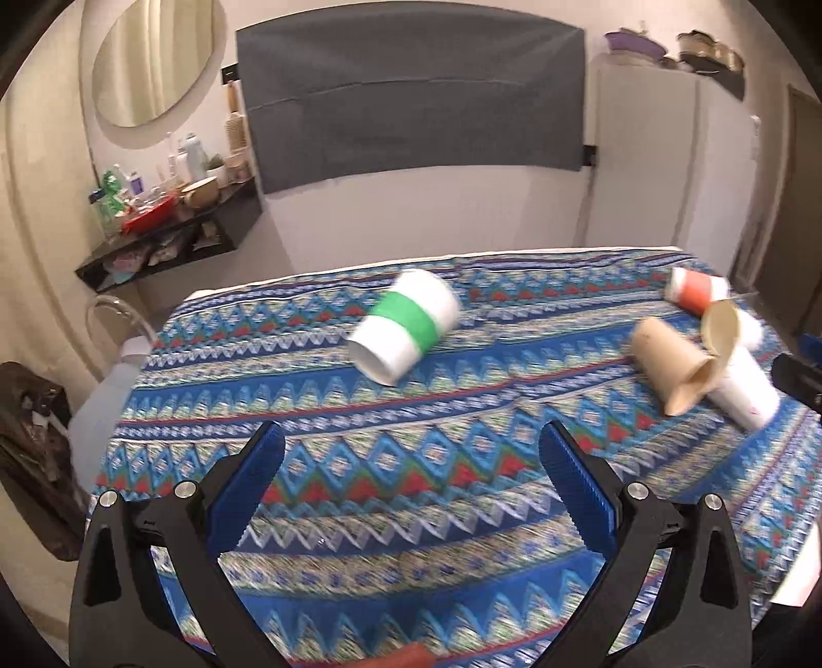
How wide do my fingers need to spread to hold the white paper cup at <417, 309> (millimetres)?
60

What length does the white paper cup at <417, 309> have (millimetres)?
111

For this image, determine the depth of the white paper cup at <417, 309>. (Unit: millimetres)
268

